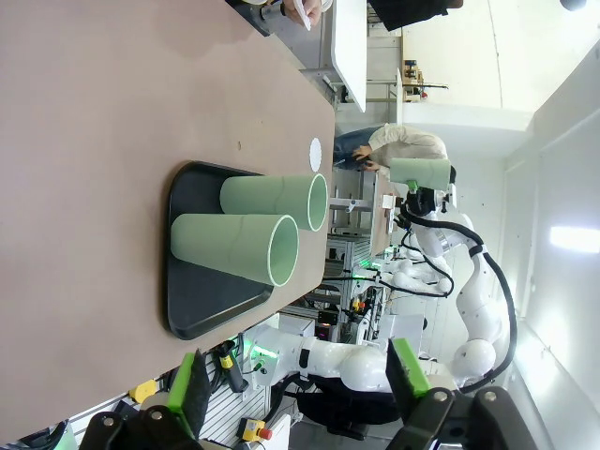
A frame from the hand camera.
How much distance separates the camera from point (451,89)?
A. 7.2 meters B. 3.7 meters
B.

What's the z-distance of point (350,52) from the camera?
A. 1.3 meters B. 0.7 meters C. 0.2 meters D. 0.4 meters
A.

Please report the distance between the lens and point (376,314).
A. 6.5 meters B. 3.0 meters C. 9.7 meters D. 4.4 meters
B.

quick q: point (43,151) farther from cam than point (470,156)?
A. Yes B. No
B.

